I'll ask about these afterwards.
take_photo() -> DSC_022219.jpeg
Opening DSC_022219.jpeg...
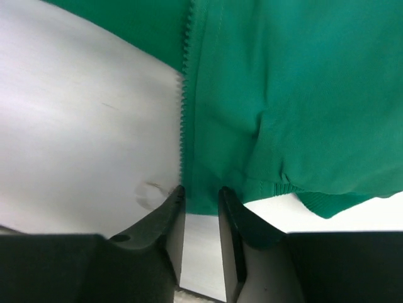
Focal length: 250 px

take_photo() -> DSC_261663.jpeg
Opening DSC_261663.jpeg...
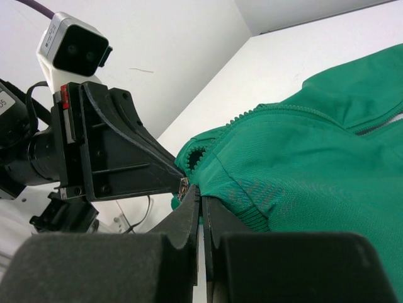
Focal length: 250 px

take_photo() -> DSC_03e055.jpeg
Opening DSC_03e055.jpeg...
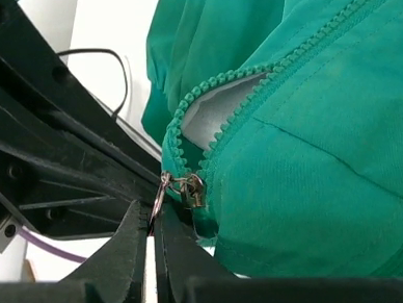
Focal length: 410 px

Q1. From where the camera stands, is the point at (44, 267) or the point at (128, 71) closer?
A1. The point at (128, 71)

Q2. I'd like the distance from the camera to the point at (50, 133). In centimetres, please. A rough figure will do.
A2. 15 cm

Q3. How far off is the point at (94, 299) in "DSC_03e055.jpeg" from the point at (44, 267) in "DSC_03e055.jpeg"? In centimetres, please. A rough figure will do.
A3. 75 cm

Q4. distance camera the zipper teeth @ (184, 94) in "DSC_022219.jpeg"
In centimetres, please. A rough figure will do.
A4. 13 cm

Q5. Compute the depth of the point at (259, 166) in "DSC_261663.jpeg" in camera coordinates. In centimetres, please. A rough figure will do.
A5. 14 cm

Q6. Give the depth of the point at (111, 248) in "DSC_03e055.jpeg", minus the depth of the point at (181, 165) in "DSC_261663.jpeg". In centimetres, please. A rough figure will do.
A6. -9 cm

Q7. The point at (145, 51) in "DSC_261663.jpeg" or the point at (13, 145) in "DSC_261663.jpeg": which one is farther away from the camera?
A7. The point at (145, 51) in "DSC_261663.jpeg"

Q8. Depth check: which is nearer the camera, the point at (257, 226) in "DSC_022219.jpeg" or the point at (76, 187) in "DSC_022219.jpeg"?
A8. The point at (257, 226) in "DSC_022219.jpeg"

